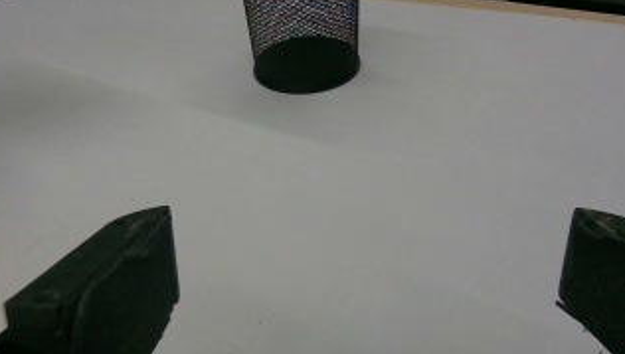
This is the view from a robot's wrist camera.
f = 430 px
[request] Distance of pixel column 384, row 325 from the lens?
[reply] It's 170 millimeters away.
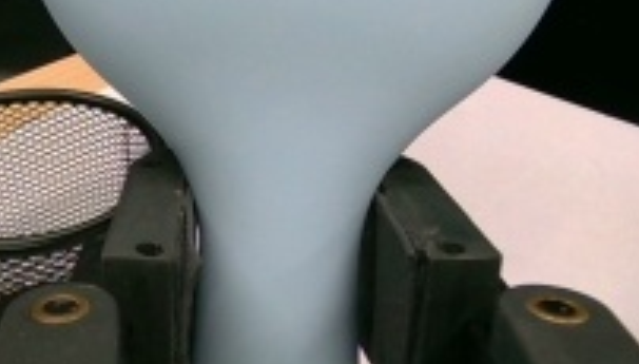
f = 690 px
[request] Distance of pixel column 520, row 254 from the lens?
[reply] It's 350 millimeters away.
